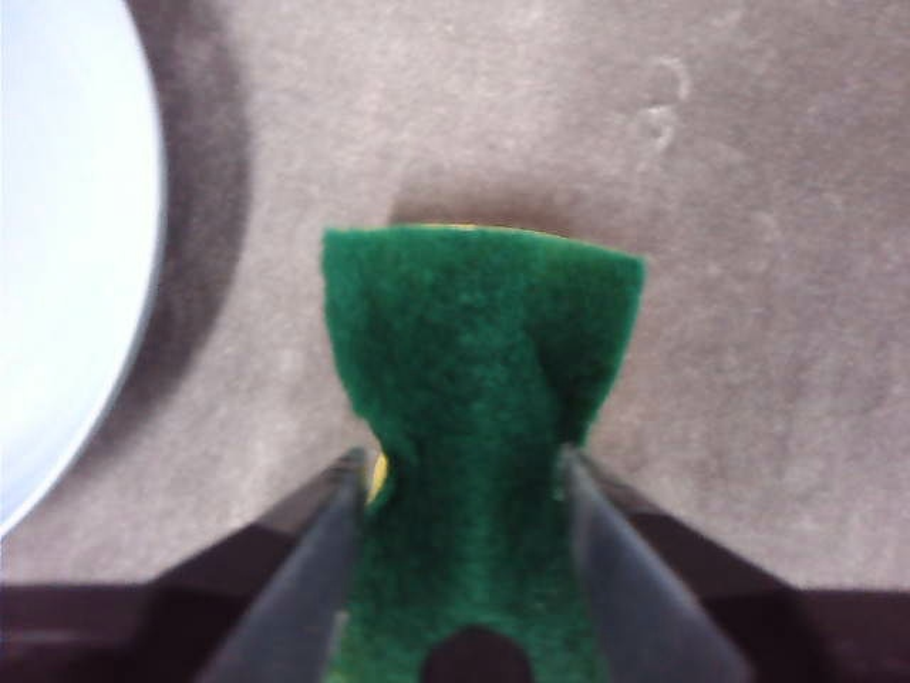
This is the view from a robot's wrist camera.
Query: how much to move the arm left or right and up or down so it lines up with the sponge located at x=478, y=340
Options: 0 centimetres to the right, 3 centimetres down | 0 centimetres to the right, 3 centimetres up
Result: 0 centimetres to the right, 3 centimetres up
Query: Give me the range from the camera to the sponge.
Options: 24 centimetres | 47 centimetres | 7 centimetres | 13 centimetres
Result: 13 centimetres
